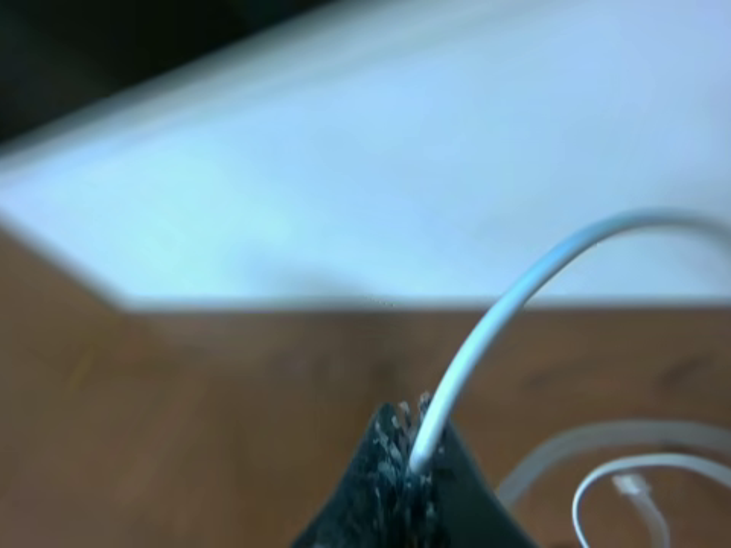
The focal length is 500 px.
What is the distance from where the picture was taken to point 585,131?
1.247 feet

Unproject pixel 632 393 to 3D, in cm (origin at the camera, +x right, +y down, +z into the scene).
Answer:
(26.6, 11.9, 47.3)

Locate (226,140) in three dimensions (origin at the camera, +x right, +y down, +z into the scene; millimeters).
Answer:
(-150, -145, 546)

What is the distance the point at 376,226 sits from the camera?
0.579 m

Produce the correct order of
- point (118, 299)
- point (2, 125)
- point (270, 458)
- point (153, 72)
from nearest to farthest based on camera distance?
point (153, 72)
point (270, 458)
point (2, 125)
point (118, 299)

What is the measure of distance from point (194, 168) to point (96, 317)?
0.626m

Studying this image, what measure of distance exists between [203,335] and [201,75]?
0.524 meters

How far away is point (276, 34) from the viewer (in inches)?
17.75

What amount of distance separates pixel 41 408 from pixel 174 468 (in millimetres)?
426

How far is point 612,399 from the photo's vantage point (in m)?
0.480

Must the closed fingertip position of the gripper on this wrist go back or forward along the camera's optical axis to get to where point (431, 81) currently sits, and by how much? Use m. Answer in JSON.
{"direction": "forward", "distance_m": 0.299}

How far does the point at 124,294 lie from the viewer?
3.557 feet

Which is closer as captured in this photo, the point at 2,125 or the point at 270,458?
the point at 270,458

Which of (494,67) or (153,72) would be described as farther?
(153,72)

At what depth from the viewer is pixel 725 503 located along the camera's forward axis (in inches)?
15.15

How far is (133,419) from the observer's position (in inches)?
33.86

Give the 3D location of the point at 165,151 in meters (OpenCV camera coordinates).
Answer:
(-0.238, -0.147, 0.605)

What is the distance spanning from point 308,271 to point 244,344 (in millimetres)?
198

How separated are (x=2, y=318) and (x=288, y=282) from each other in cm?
57.7

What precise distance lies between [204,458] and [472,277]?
460 mm

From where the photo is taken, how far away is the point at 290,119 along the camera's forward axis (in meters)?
0.484

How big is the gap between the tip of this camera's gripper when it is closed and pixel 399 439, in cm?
1.1

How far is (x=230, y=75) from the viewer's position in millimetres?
474

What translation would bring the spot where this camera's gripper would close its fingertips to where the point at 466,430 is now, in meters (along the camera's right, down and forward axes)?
(0.107, 0.138, 0.446)

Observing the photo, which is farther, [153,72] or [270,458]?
[270,458]

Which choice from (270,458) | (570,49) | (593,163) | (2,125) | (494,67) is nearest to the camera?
(570,49)

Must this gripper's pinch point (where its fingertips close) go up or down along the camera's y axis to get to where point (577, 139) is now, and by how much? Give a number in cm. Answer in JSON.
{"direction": "up", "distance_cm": 14.3}
